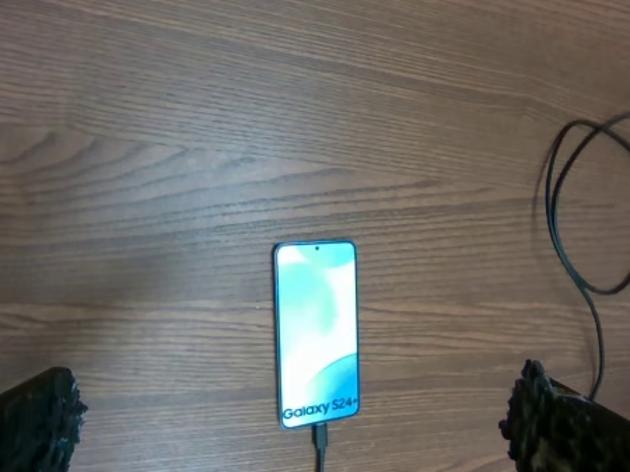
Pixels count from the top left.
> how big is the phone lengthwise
Roughly 158 millimeters at its longest.
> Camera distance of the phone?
About 391 millimeters from the camera.
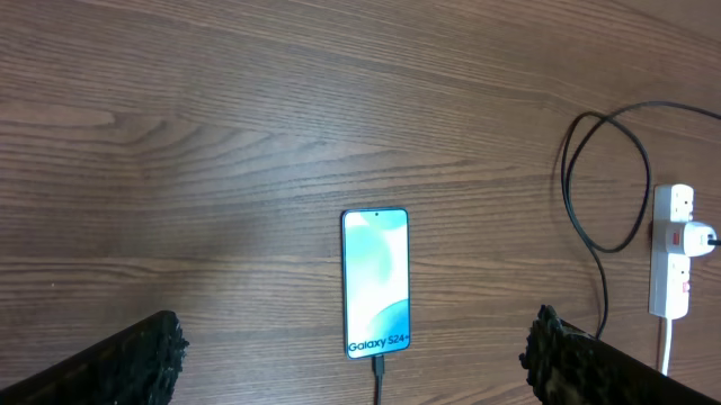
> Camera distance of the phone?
About 393 millimeters from the camera.
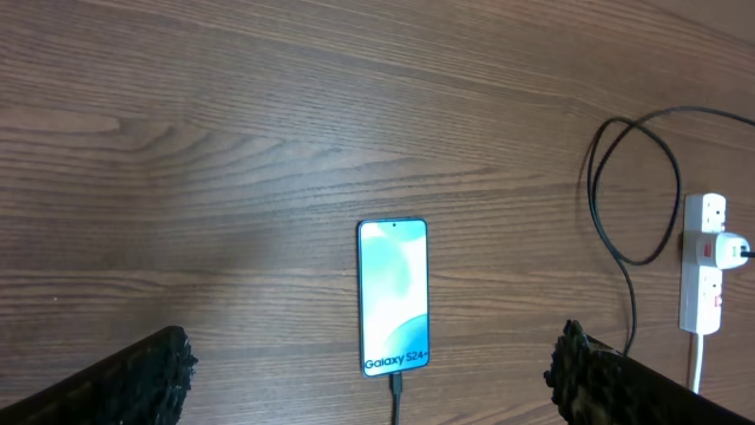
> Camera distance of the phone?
About 393 millimeters from the camera.
